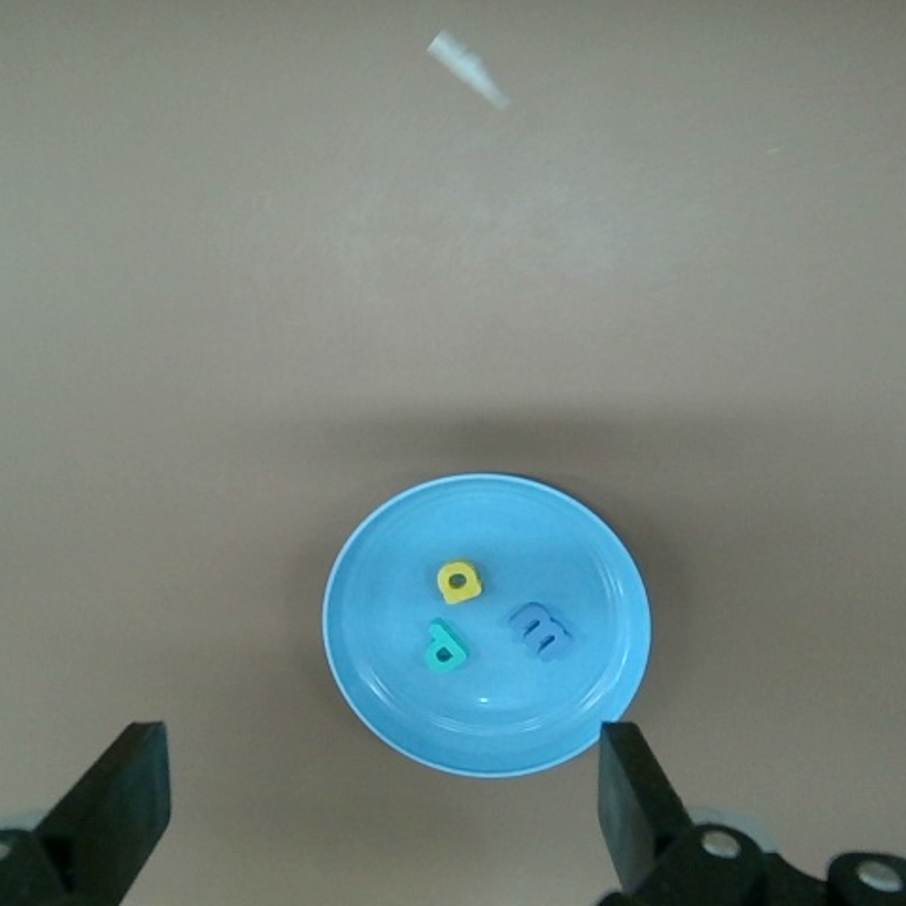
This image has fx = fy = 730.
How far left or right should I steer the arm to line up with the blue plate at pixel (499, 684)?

Roughly 2.1 in to the right.

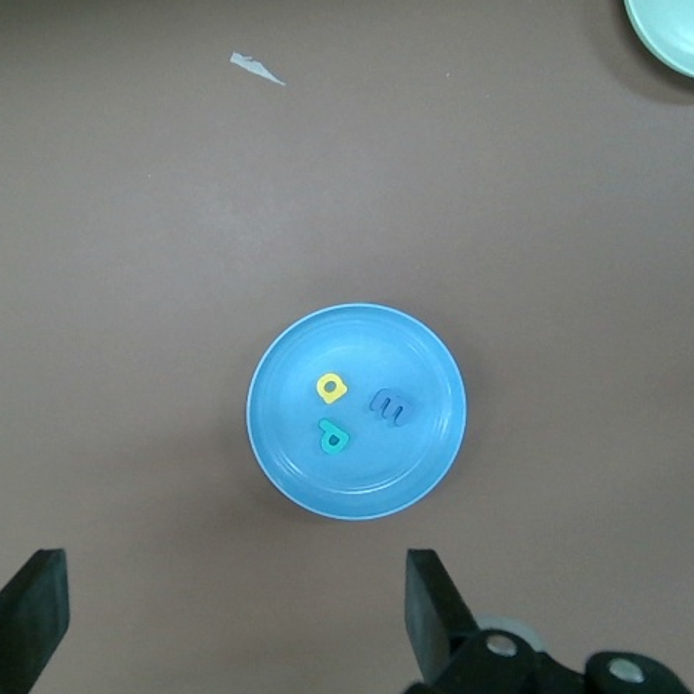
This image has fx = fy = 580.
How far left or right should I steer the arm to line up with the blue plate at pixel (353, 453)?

Roughly 3.3 in to the right.

